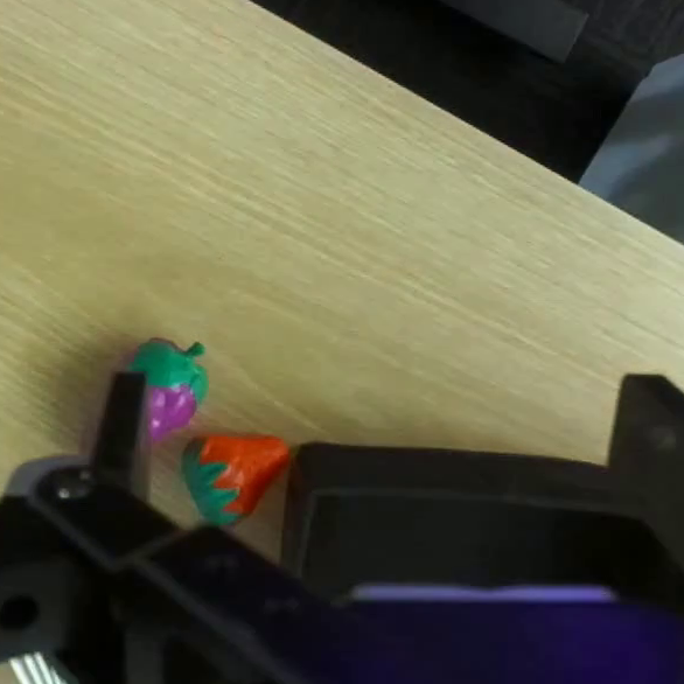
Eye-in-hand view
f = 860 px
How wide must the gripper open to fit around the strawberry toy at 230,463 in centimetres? 4.3
